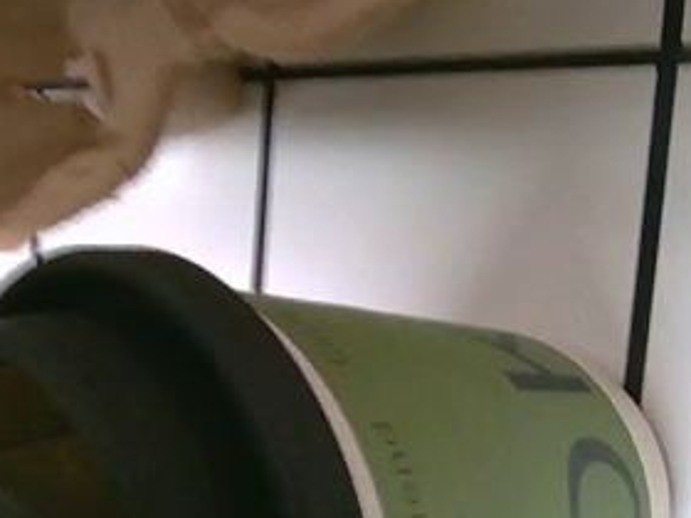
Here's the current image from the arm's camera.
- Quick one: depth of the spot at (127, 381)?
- About 4.0 inches from the camera.
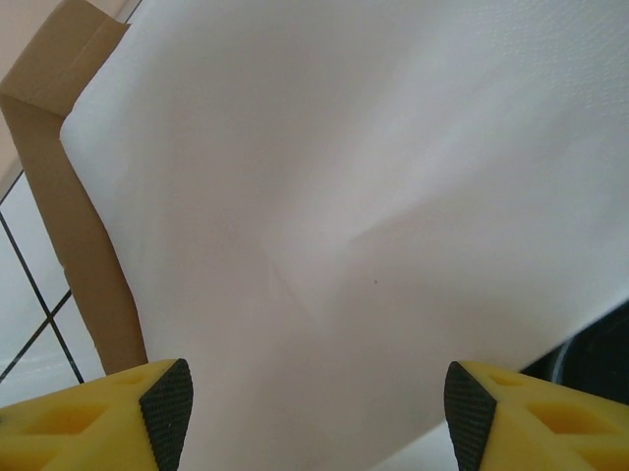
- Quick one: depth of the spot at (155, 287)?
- About 6.5 inches from the camera.
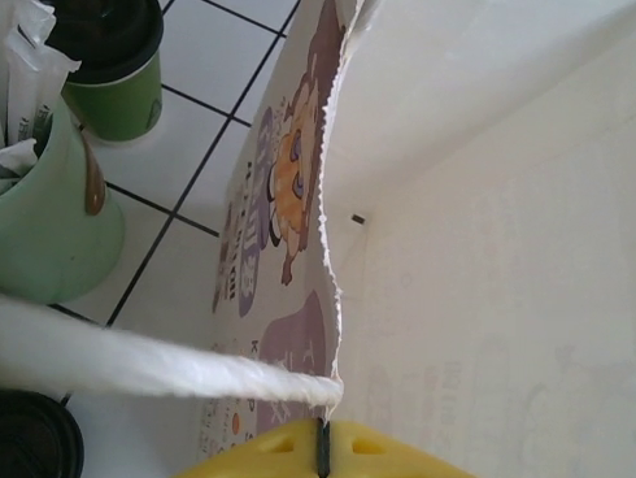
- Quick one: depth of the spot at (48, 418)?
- About 12.2 inches from the camera.
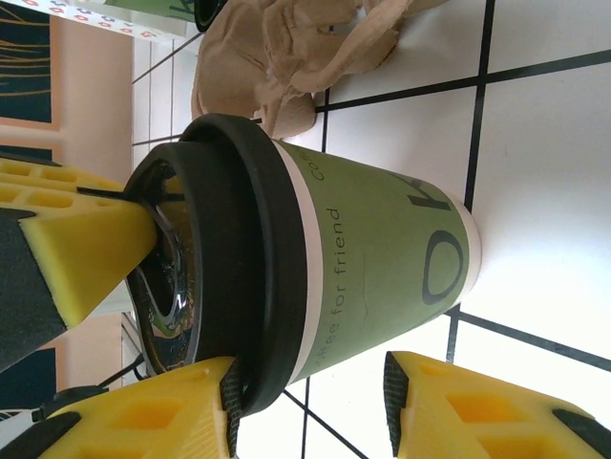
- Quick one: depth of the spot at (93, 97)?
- About 25.5 inches from the camera.
